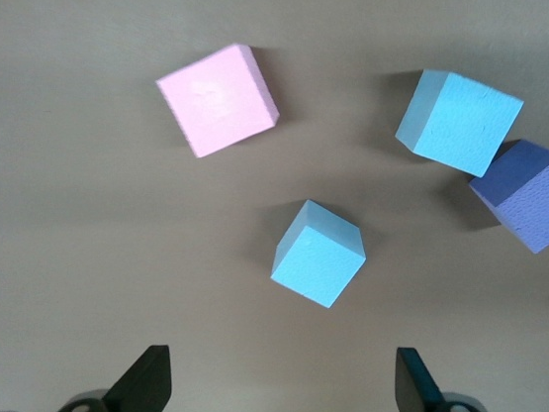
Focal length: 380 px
### what's the in-plane offset to the pink cube at x=219, y=98 from the tool tip's line
Report lengths in centimetres. Tell me briefly.
The move is 5.2 cm to the left and 14.1 cm up.

### On the wrist camera, does the arm need to shift up or down to be pointed dead at the light blue block at x=320, y=254? Tell me briefly.
Up.

### What's the lateral misalignment of the light blue block at x=320, y=254 relative to the jaws? Report lengths in centimetres. Tell me briefly.
Estimate: 2.1 cm to the right.

